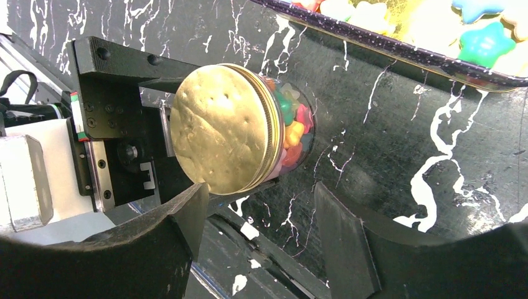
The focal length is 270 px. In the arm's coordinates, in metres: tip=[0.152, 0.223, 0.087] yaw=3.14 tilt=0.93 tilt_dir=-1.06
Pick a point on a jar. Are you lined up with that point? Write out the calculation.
Jar: pixel (243, 129)
Spot straight below the gripper: (313, 168)
Offset right in the image ≈ -0.010 m
Offset up in the image ≈ 0.032 m
Image right, in the arm's axes = (cos(yaw), sin(yaw)) = (cos(3.14), sin(3.14)) = (-1.000, 0.002)
Image up, in the arm's axes = (-sin(yaw), cos(yaw)) = (-0.002, -1.000)
Move = offset right × image right + offset up × image up = -0.010 × (-1.000, 0.002) + 0.032 × (-0.002, -1.000) = (0.010, -0.032) m
Goal = tip + move = (0.152, 0.223) + (0.010, -0.032) = (0.162, 0.191) m
Distance to move = √(0.010² + (-0.032)²) = 0.034 m
Lined up (within 0.02 m)? 0.034 ≥ 0.02, so no
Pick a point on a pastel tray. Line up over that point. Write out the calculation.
Pastel tray: pixel (480, 77)
Spot straight below the gripper: (313, 168)
Offset right in the image ≈ 0.096 m
Offset up in the image ≈ 0.053 m
Image right, in the arm's axes = (cos(yaw), sin(yaw)) = (cos(3.14), sin(3.14)) = (-1.000, 0.002)
Image up, in the arm's axes = (-sin(yaw), cos(yaw)) = (-0.002, -1.000)
Move = offset right × image right + offset up × image up = 0.096 × (-1.000, 0.002) + 0.053 × (-0.002, -1.000) = (-0.096, -0.053) m
Goal = tip + move = (0.152, 0.223) + (-0.096, -0.053) = (0.056, 0.170) m
Distance to move = √((-0.096)² + (-0.053)²) = 0.110 m
Lined up before the move (within 0.02 m)? 0.110 ≥ 0.02, so no
